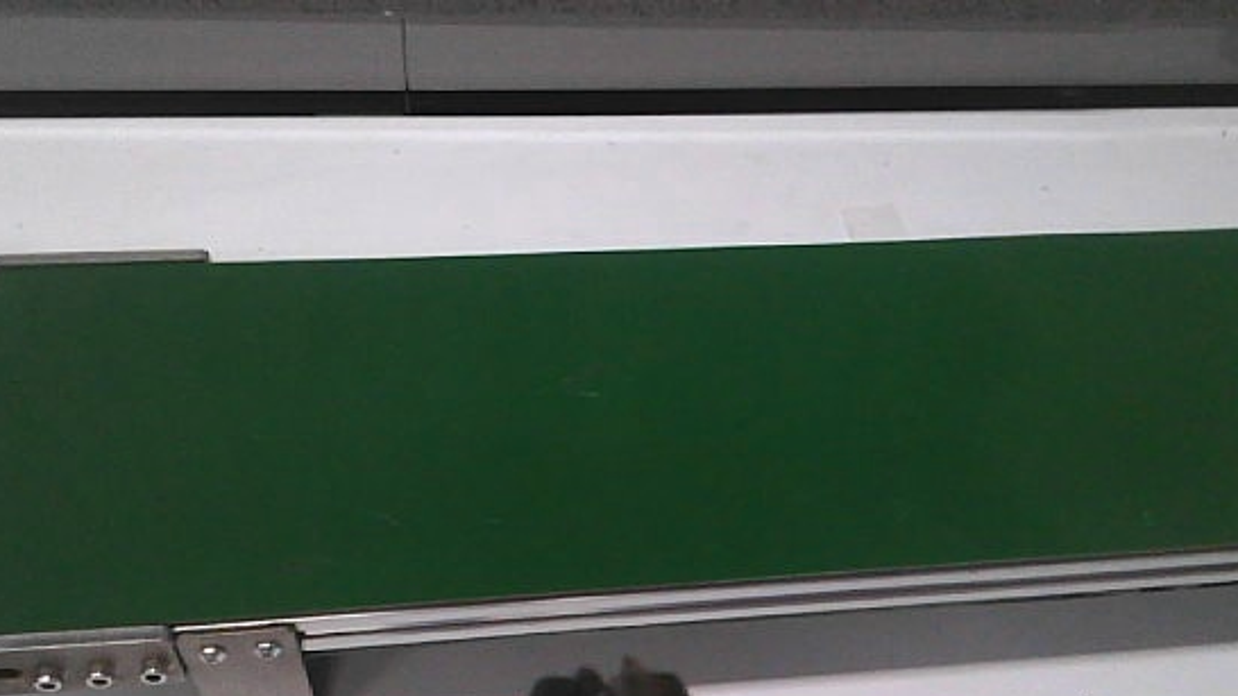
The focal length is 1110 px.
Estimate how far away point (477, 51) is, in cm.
54.6
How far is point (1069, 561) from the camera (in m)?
0.36
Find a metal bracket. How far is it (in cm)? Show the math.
Pixel: (248, 669)
Edge pixels: (194, 683), (307, 673)
Size in the image = sqrt((307 - 194)**2 + (683 - 673)**2) = 113 px
Real size ~ 3.3 cm
Distance = focal length * real size / size in the image = 1110 * 3.3 / 113 = 32.4 cm
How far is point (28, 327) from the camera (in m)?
0.38
